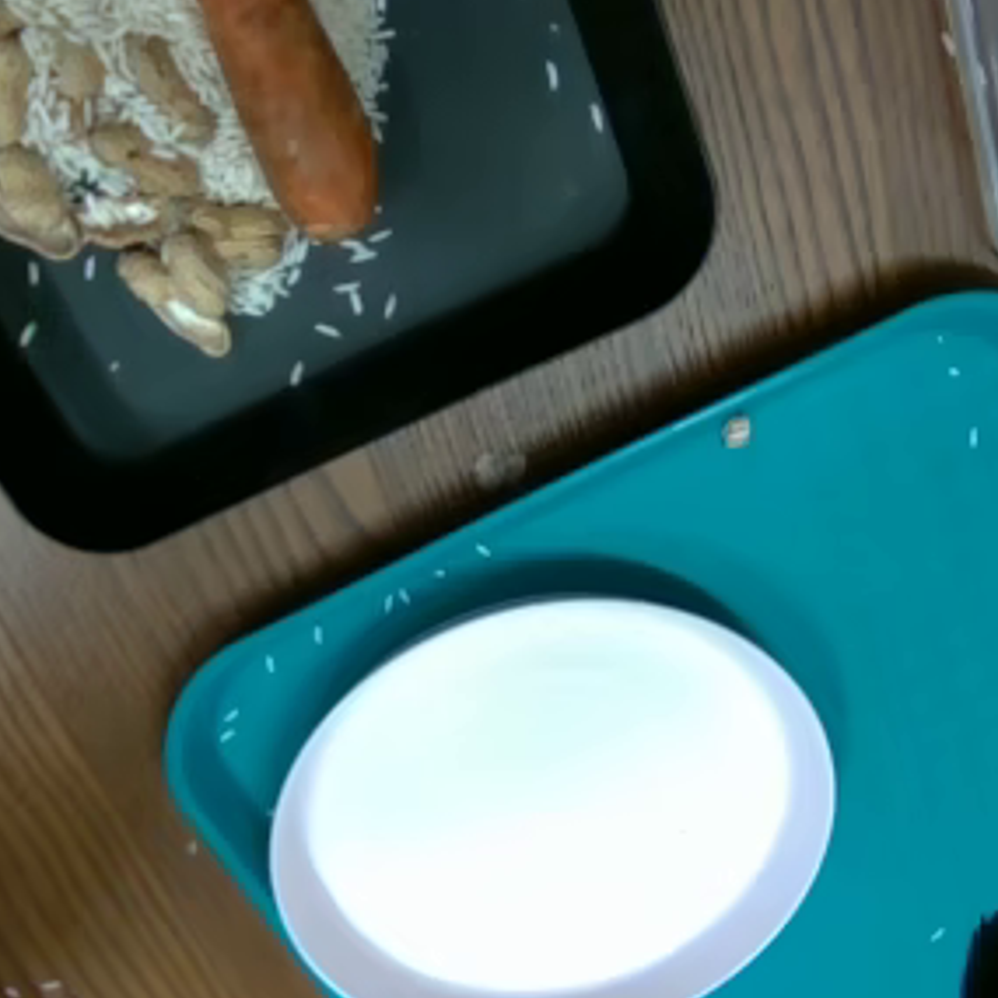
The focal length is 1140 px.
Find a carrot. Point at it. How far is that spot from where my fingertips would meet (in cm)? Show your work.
Where the fingertips would meet: pixel (411, 953), depth ≈ 9.5 cm
Carrot: pixel (299, 106), depth ≈ 25.3 cm
Ahead = object depth − fingertip depth = 25.3 − 9.5 = 15.8 cm
Right of the fingertips ≈ -2.7 cm
Down from the fingertips ≈ -13.3 cm
Total distance = √(ahead² + right² + down²) = √(15.8² + (-2.7)² + (-13.3)²) = 20.8 cm
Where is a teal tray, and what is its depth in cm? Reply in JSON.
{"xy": [905, 541], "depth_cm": 35.7}
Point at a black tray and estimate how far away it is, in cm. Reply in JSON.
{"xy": [548, 201], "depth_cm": 29.8}
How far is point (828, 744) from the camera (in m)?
0.366
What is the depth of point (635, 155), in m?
0.291
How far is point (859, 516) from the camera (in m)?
0.351
